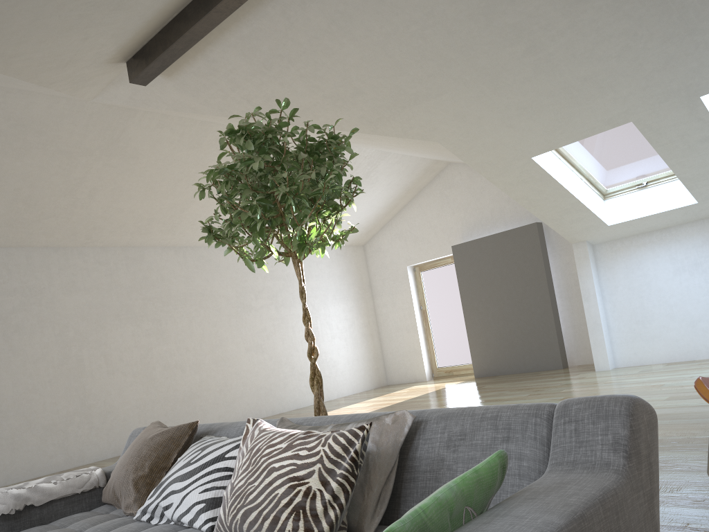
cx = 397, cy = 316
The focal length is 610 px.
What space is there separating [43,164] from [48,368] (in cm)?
253

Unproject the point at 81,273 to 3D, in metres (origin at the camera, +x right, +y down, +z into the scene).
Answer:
(-4.10, -0.57, 7.98)

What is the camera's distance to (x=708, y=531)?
2289 mm

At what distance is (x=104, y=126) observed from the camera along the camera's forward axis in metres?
6.38

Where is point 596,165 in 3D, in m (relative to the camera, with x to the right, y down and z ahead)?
(2.29, -1.74, 7.07)

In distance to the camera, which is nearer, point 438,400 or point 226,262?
point 438,400

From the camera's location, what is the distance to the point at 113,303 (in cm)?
823

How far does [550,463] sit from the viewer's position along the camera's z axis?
1.46 m

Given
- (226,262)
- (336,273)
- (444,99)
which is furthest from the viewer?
(336,273)

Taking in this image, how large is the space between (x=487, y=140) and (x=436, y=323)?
5541mm

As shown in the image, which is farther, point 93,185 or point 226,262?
point 226,262

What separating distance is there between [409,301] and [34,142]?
6.71 meters

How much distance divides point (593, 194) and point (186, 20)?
489 centimetres

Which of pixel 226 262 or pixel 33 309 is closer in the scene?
pixel 33 309

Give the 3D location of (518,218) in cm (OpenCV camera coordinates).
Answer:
(193, -157, 981)

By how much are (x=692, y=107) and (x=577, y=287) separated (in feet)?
13.5

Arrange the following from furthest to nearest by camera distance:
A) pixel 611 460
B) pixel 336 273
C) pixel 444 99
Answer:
pixel 336 273
pixel 444 99
pixel 611 460

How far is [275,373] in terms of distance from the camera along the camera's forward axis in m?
10.0

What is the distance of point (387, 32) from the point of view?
4843mm

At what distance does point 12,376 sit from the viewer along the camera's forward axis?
723 cm

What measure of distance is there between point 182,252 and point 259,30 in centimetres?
486

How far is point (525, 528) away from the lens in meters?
1.09

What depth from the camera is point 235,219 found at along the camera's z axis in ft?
8.43
